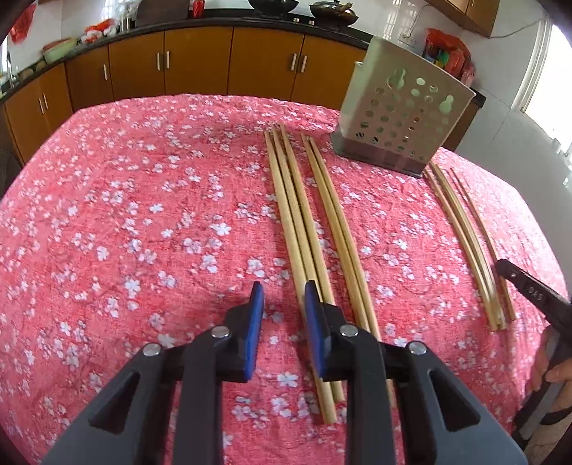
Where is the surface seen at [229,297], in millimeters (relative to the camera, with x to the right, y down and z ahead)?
(-33, 38, 128)

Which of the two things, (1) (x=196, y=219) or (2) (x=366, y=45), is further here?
(2) (x=366, y=45)

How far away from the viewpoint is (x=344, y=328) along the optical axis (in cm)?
7.9

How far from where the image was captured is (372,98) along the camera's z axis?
0.19 meters

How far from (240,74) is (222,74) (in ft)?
0.34

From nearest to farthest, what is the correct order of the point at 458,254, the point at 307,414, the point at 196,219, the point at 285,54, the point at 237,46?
1. the point at 307,414
2. the point at 196,219
3. the point at 458,254
4. the point at 237,46
5. the point at 285,54

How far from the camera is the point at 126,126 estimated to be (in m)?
0.22

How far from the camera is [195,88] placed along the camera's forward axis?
3.446 feet

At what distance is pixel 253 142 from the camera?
230mm

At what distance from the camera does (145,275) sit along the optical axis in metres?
0.12

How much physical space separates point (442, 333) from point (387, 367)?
11.5cm

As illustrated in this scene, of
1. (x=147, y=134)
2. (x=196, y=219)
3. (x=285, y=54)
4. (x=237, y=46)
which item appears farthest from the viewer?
(x=285, y=54)

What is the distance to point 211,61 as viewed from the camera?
93.6cm

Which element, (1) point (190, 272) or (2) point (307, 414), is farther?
(1) point (190, 272)

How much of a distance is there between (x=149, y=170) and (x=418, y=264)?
25.5cm

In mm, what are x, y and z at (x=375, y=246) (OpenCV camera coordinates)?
(72, 11, 173)

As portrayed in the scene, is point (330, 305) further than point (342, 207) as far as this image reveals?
No

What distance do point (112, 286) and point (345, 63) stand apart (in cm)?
143.8

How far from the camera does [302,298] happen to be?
0.436ft

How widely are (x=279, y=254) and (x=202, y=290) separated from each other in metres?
0.06

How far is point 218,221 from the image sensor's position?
159 millimetres

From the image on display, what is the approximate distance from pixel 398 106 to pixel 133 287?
10.95 inches

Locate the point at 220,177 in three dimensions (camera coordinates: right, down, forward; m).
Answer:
(-0.056, -0.047, 0.188)
